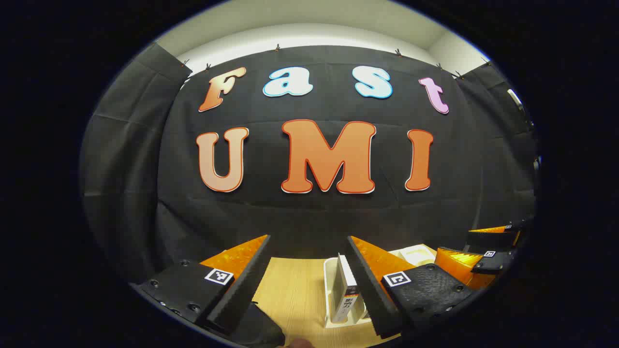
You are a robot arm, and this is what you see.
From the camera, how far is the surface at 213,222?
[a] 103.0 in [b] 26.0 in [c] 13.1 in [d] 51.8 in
[b]
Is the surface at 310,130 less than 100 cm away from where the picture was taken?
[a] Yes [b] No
[a]
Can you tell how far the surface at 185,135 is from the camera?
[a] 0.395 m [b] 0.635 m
[b]
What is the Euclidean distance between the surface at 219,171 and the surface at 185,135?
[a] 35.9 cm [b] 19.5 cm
[a]
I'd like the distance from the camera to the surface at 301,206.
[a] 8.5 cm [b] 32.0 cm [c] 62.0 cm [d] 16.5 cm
[c]
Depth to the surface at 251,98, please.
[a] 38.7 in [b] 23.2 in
[b]
